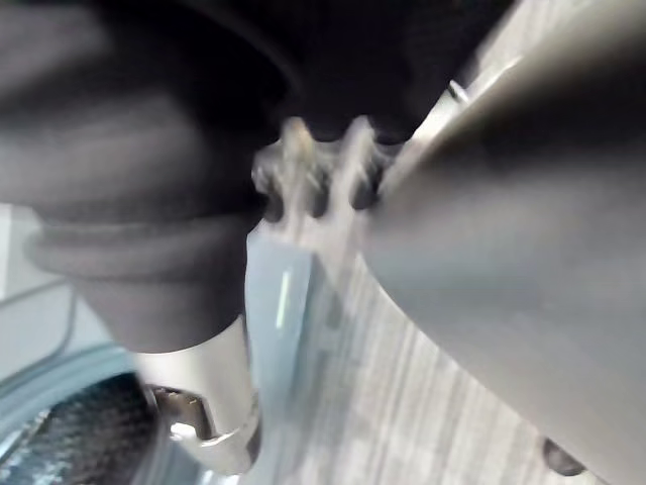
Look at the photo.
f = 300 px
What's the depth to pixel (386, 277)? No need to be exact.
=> Its depth is about 0.11 metres.
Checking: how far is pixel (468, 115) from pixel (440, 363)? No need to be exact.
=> About 0.60 metres.
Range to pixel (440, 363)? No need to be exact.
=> 0.58 metres or so.
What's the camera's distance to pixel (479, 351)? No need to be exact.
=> 0.09 metres, roughly.
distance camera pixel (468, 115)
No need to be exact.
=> Estimated at 0.07 metres.
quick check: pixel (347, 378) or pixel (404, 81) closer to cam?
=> pixel (404, 81)
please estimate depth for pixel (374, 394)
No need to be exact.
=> Maybe 0.62 metres.
